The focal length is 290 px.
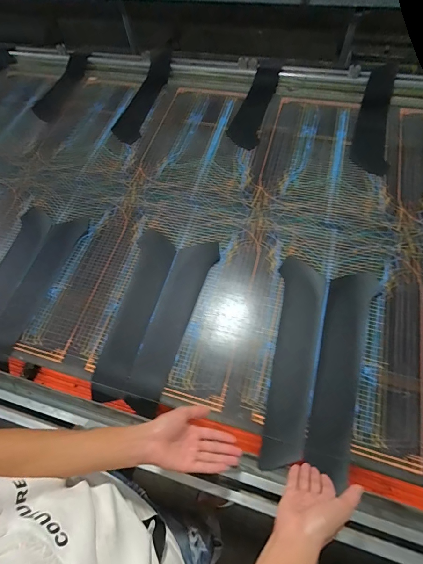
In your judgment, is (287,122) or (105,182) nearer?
(105,182)

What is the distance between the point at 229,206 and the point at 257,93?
61.9 centimetres

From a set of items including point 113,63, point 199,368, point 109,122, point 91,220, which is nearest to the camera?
point 199,368

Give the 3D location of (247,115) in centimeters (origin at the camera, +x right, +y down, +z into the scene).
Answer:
(13.7, -63.1, 111.0)

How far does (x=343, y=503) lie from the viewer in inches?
15.19

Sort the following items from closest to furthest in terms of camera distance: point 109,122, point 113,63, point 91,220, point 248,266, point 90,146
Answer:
point 248,266
point 91,220
point 90,146
point 109,122
point 113,63

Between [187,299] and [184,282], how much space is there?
4.7 cm

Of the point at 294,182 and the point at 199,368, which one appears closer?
the point at 199,368

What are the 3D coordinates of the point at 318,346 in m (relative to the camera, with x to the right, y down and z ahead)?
(0.241, 0.146, 0.662)

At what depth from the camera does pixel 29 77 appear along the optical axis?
1.412 metres

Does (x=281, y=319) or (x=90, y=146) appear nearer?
(x=281, y=319)

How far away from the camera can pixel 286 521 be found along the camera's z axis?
14.70 inches

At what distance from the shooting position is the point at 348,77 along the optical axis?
1.106m

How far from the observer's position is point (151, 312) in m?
0.725

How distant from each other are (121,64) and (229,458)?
60.66 inches

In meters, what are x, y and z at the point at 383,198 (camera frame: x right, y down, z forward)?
(0.492, -0.238, 0.841)

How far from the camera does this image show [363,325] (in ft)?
2.216

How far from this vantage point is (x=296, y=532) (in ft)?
1.162

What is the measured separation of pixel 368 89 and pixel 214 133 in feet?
1.996

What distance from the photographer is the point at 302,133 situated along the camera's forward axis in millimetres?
1016

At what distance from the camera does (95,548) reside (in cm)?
32.8

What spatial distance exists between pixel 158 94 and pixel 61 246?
806 mm

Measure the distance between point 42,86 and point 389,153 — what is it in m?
1.567
